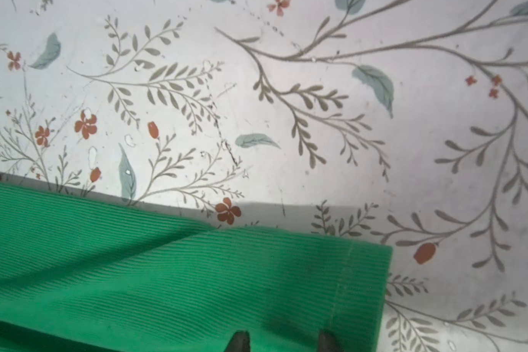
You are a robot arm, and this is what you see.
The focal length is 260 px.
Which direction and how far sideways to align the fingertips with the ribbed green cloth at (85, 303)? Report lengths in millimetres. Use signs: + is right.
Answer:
-115
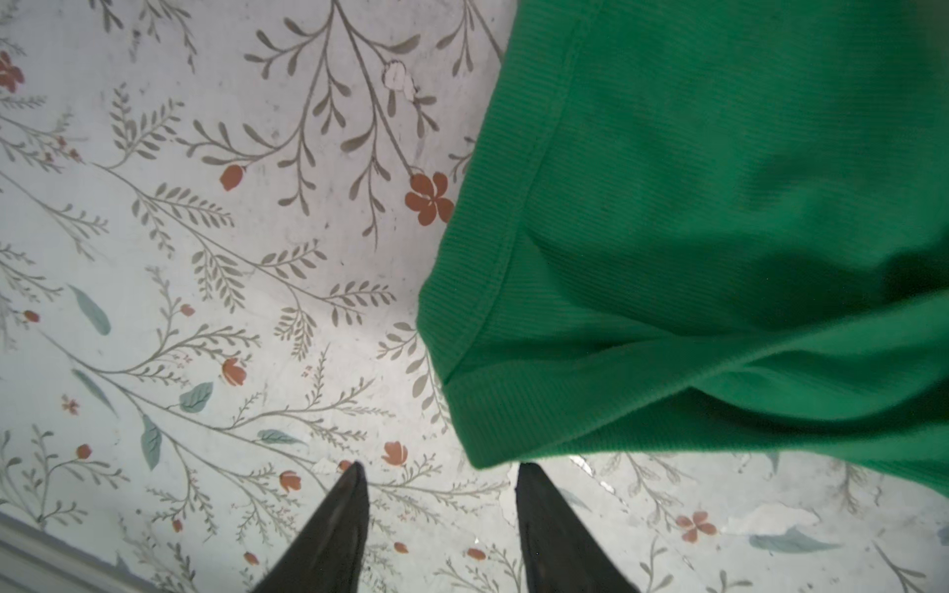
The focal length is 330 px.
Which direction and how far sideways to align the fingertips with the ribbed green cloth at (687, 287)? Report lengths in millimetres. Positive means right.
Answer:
83
